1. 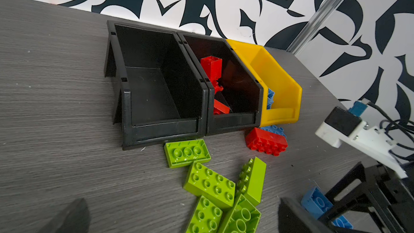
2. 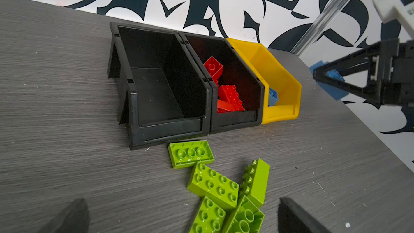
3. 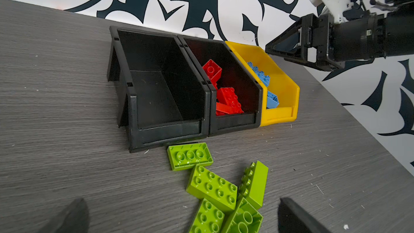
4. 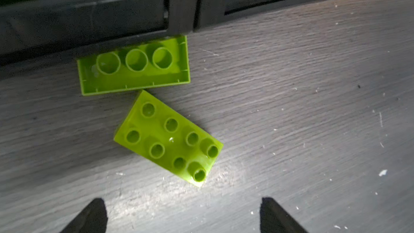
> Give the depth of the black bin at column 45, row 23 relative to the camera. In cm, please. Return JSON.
{"result_cm": 7}
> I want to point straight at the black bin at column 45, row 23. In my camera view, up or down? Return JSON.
{"result": "up"}
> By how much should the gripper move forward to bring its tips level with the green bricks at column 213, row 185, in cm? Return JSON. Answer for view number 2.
{"result_cm": 12}
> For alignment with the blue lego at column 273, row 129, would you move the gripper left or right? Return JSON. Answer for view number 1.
{"result": "right"}
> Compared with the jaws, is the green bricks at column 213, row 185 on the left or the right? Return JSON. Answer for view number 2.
{"result": "right"}
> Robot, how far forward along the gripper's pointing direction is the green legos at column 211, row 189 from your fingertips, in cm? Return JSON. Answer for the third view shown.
{"result_cm": 11}
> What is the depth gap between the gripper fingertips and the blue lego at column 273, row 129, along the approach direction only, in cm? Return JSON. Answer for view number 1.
{"result_cm": 25}
